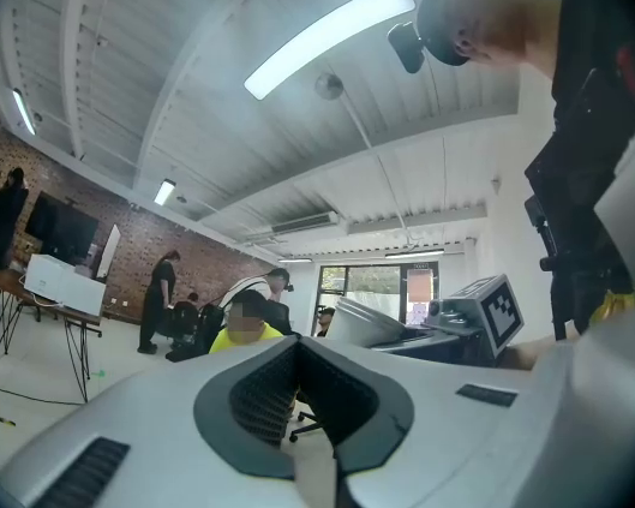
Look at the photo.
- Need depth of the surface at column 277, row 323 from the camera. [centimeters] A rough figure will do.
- Looks like 119 cm.
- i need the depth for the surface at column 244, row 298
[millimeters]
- Looks like 854 mm.
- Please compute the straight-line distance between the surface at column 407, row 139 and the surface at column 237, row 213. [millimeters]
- My estimate is 3396 mm.
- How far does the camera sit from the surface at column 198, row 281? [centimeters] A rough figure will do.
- It's roughly 392 cm from the lens.
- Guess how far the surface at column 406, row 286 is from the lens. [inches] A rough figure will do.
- The surface at column 406, row 286 sits about 177 in away.
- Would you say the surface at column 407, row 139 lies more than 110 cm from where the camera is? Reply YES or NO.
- YES
